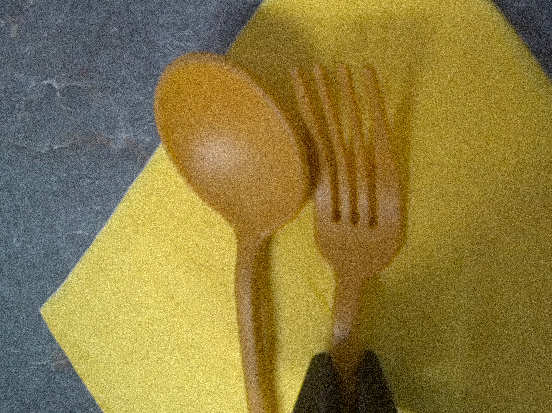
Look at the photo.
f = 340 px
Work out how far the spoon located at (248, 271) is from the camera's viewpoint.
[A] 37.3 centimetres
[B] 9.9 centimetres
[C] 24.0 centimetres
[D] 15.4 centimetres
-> B
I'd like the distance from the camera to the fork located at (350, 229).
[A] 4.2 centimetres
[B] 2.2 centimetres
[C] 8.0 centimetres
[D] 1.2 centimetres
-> C
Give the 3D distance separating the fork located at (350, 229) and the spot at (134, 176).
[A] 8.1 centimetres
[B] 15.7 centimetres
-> A
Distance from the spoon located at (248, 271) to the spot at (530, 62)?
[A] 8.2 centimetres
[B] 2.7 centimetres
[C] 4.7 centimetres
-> A
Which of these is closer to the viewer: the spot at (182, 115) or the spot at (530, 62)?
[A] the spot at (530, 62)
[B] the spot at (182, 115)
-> A
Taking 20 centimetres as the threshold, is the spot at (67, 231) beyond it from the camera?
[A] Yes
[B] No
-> B
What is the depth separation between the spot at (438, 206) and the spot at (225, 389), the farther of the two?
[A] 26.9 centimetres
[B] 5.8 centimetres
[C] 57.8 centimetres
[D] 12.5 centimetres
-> B
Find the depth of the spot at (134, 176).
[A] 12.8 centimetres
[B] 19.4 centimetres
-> A
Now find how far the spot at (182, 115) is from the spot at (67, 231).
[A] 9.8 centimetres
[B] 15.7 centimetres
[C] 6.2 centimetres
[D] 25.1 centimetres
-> A
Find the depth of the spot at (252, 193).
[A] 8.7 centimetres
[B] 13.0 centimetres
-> A
